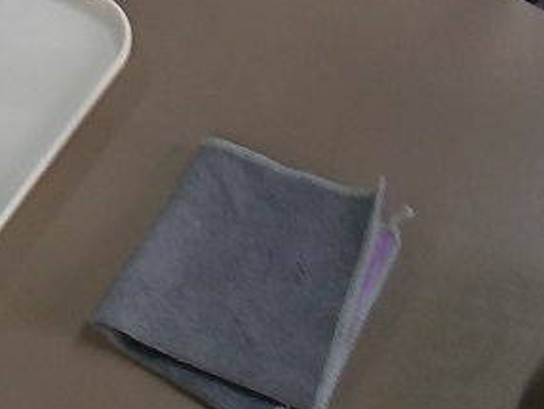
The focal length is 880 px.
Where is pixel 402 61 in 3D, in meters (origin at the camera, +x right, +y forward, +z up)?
(0.076, 0.517, 0.083)

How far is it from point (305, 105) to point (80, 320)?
0.570 feet

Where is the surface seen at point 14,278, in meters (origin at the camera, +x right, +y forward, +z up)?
(-0.137, 0.467, -0.040)

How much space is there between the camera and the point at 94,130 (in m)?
0.501

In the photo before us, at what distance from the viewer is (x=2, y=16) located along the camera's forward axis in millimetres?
529

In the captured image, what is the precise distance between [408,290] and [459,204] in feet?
0.190

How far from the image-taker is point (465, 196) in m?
0.483

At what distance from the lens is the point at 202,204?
468 millimetres

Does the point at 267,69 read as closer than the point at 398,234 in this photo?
No

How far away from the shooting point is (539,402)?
43.9cm

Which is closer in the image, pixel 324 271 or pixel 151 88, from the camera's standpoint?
pixel 324 271

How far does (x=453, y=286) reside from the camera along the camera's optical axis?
1.519 feet

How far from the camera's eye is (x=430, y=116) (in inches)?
19.79

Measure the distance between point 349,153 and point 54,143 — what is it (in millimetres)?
165

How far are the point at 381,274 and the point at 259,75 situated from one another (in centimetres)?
14.3

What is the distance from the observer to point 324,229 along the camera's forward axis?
1.526 feet

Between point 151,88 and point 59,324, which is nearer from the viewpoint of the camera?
point 59,324

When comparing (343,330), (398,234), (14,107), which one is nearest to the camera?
(343,330)

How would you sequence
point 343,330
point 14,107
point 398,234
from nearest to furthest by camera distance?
1. point 343,330
2. point 398,234
3. point 14,107

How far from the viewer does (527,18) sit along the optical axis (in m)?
0.528

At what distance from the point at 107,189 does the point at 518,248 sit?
0.741ft

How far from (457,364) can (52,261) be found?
22.0 cm

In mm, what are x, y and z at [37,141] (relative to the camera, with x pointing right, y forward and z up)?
(-132, 496, 35)
